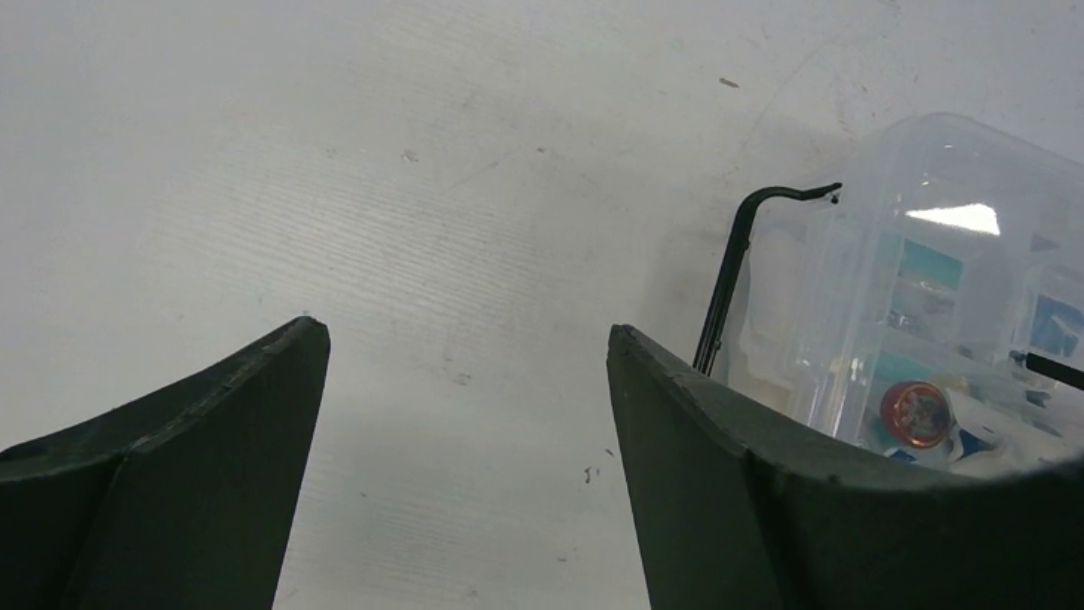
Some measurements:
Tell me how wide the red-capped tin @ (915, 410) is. It's about 25 millimetres across.
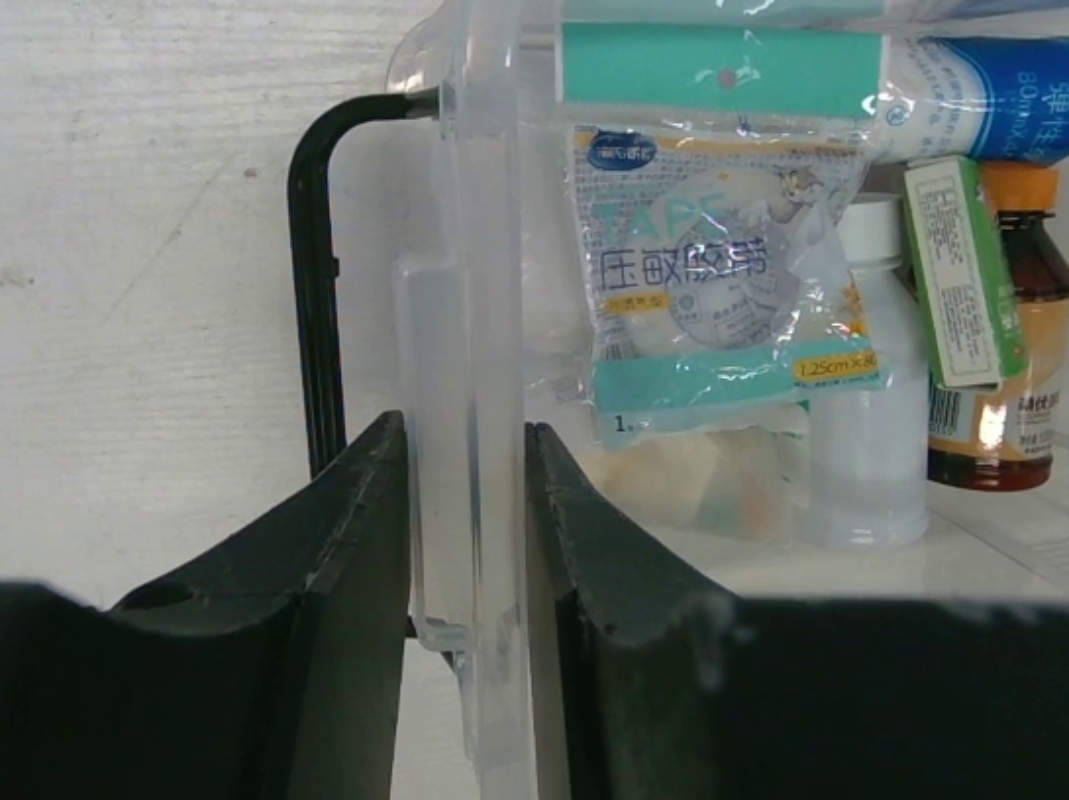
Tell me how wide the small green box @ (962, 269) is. It's about 21 millimetres across.
